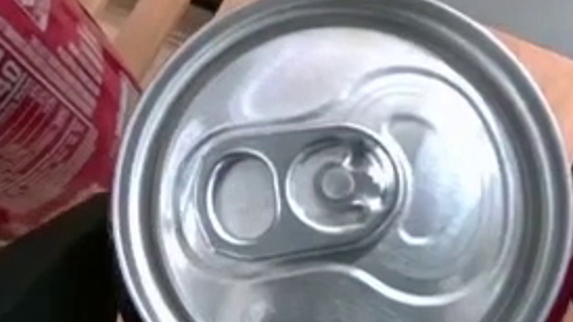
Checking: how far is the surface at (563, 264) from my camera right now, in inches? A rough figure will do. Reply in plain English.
In camera coordinates, the surface at (563, 264) has a depth of 3in.

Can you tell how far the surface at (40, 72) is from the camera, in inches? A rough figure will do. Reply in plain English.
Relative to the camera, the surface at (40, 72) sits at a depth of 5in.

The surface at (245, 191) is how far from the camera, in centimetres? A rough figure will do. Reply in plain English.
The surface at (245, 191) sits 9cm from the camera.

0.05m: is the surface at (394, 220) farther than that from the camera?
yes

